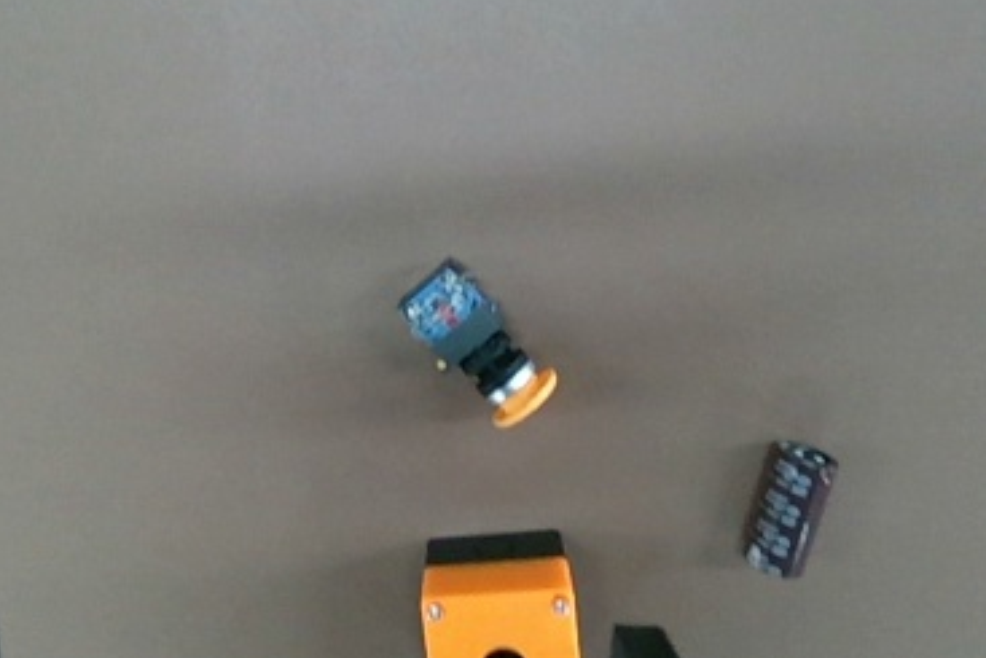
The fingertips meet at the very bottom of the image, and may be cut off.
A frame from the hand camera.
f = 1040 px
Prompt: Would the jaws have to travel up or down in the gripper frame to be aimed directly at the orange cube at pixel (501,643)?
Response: In the gripper's frame, the vertical direction toward the orange cube at pixel (501,643) is down.

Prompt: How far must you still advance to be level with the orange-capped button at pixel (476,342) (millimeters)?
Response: Approx. 327 mm.

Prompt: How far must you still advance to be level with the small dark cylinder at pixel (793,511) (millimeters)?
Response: Approx. 324 mm.

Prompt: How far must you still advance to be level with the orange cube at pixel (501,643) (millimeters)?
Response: Approx. 307 mm.

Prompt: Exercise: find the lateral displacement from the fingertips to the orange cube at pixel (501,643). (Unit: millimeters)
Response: My estimate is 69 mm right.

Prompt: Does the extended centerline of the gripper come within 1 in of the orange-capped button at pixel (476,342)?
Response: no

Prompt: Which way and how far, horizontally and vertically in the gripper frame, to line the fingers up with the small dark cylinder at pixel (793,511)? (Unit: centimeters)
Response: The in-plane displacement from the gripper axis to the small dark cylinder at pixel (793,511) amounts to 21.1 cm right and 9.4 cm down.

